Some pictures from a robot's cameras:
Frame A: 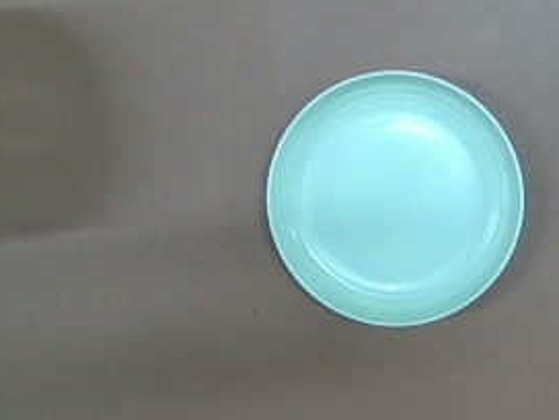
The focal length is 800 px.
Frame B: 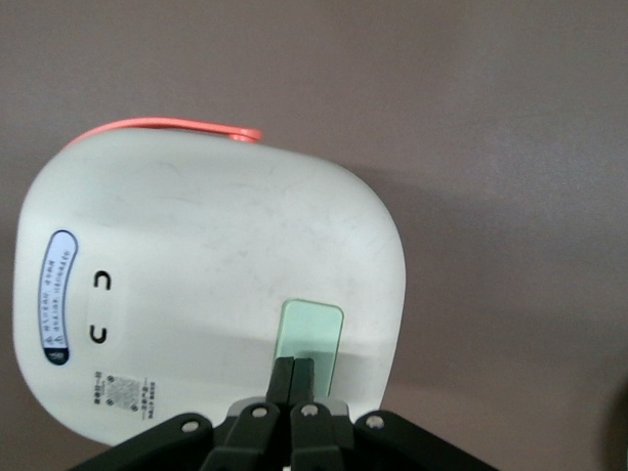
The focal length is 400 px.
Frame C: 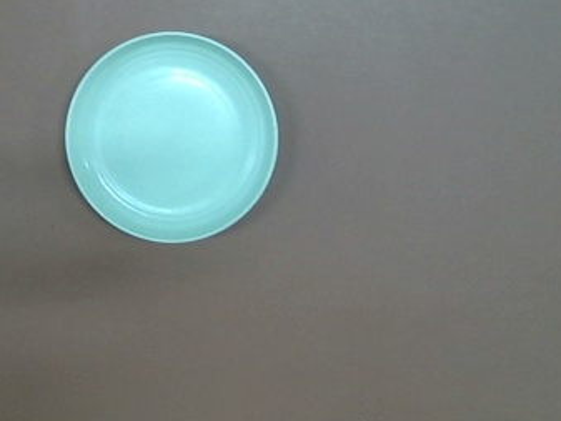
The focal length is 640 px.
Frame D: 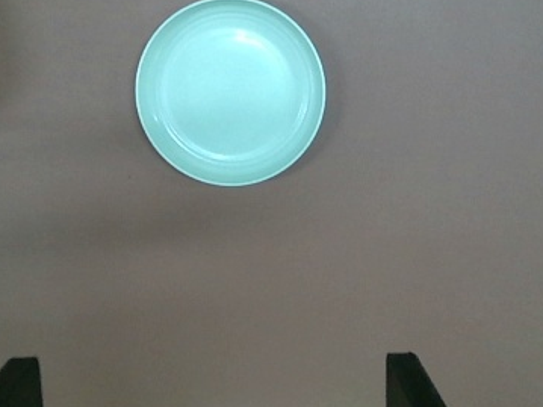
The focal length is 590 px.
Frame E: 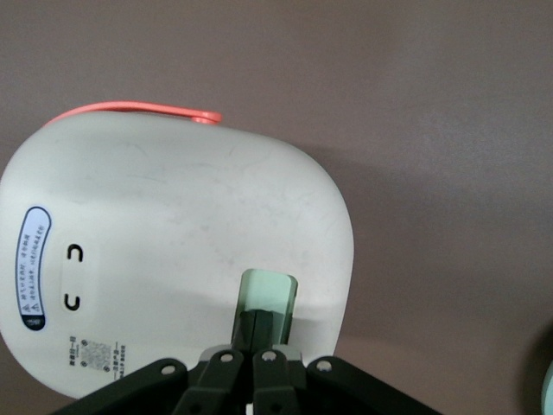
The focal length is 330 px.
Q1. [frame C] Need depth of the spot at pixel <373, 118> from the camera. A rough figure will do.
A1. Roughly 634 mm.

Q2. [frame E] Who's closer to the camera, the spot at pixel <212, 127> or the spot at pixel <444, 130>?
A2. the spot at pixel <212, 127>

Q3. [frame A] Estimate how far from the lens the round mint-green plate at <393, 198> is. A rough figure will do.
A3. I'd say 615 mm.

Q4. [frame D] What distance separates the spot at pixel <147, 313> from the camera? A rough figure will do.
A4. Looks like 697 mm.

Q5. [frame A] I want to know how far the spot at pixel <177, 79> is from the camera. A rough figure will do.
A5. Its depth is about 646 mm.

